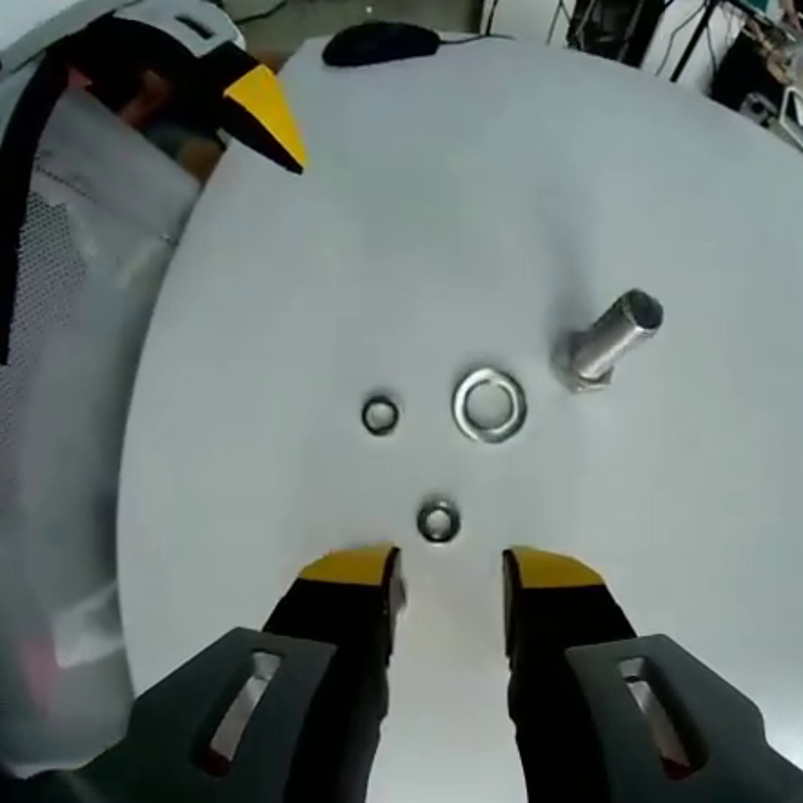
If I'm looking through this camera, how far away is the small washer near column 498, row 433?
17.3 cm
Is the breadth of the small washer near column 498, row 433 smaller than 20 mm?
no
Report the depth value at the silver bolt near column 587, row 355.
15.7 cm
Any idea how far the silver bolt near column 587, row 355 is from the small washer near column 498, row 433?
5.3 cm
